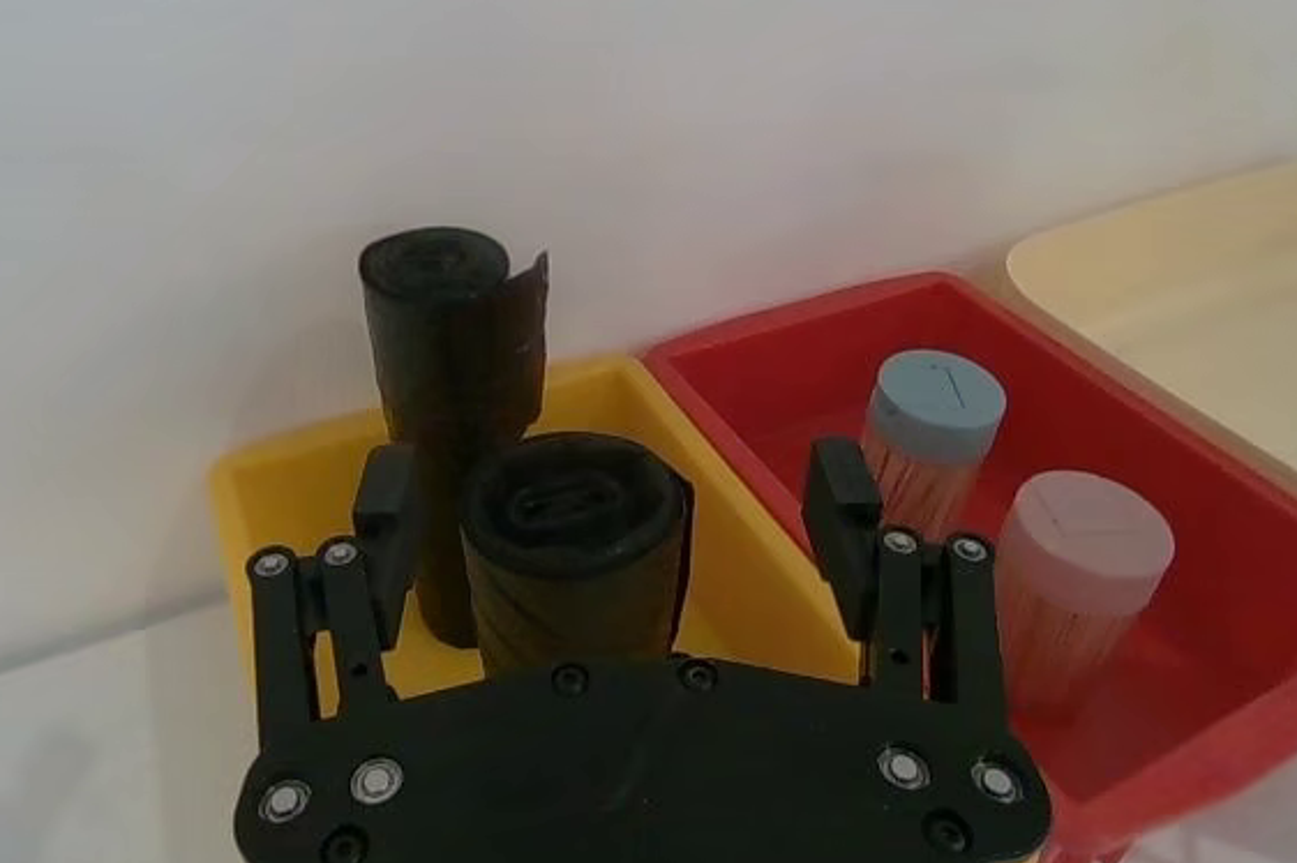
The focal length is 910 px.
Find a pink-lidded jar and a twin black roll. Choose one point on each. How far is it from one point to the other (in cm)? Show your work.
Pink-lidded jar: at (1083, 557), depth ~ 30.4 cm
Twin black roll: at (575, 520), depth ~ 19.7 cm
Offset in the image plane ~ 17.3 cm
Depth offset = 30.4 - 19.7 = 10.7 cm
Distance = sqrt(offset in the image plane**2 + depth offset**2) = sqrt(17.3**2 + 10.7**2) = 20.3 cm
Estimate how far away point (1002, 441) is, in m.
0.461
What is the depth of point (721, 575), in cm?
35.6
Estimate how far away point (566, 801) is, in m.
0.104
